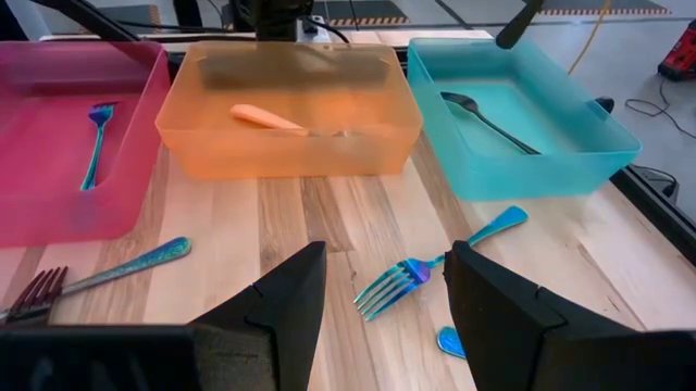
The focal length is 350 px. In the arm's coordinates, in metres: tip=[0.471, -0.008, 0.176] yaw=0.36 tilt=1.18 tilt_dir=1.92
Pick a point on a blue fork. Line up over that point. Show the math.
Blue fork: at (417, 269)
Going straight down, the gripper lands: below the image
Error right in the image ~ 0.048 m
Error up in the image ~ 0.100 m
Image right, in the arm's axes = (cos(yaw), sin(yaw)) = (cos(0.36), sin(0.36)) = (0.936, 0.352)
Image up, in the arm's axes = (-sin(yaw), cos(yaw)) = (-0.352, 0.936)
Move = error right * image right + error up * image up = 0.048 * (0.936, 0.352) + 0.100 * (-0.352, 0.936) = (0.010, 0.110) m
Goal = tip + move = (0.471, -0.008) + (0.010, 0.110) = (0.481, 0.102) m
Distance to move = sqrt(0.010**2 + 0.110**2) = 0.110 m
Lined up already (within 0.02 m)? 0.110 >= 0.02, so no
